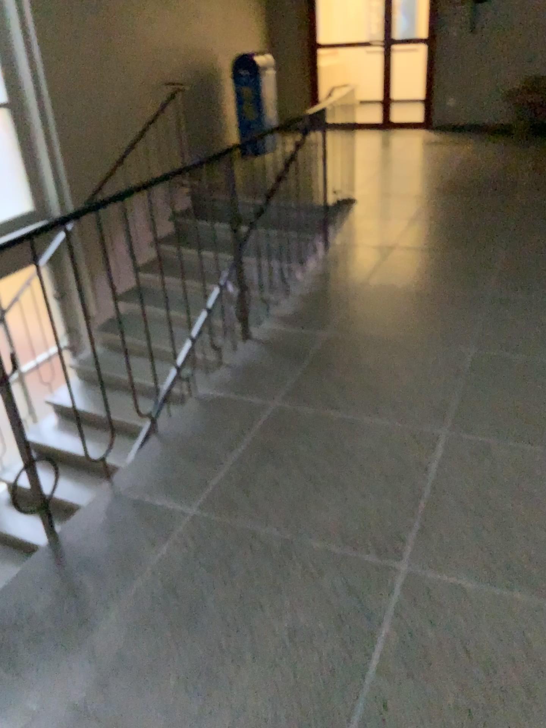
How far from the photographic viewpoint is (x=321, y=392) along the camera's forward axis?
259 cm

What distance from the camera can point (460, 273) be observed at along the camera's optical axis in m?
3.67

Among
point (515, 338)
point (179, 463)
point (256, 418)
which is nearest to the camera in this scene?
point (179, 463)

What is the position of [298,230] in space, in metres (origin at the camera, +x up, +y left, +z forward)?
(0.83, -0.18, 4.05)

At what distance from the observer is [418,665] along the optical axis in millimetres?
1461

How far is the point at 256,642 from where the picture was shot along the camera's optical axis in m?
1.55

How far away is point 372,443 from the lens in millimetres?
2250

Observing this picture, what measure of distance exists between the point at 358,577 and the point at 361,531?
18 centimetres

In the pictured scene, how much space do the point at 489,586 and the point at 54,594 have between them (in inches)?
47.2

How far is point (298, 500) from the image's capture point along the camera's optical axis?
2006 mm

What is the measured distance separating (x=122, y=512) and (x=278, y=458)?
0.57m

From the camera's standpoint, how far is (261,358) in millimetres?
2879

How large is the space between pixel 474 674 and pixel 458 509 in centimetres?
56

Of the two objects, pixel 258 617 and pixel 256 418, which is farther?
pixel 256 418

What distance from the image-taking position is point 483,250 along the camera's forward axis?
157 inches

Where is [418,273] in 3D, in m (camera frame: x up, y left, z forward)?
(0.50, -0.89, 3.73)

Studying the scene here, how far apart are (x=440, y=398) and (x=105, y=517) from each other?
53.8 inches

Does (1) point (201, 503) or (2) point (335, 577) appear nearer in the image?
(2) point (335, 577)

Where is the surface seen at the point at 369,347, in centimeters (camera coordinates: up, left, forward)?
(4, -47, 292)

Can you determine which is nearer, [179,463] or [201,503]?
[201,503]

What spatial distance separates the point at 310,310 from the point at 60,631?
2.13 metres

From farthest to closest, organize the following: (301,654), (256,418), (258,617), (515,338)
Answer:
(515,338) → (256,418) → (258,617) → (301,654)

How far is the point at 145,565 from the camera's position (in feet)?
5.93
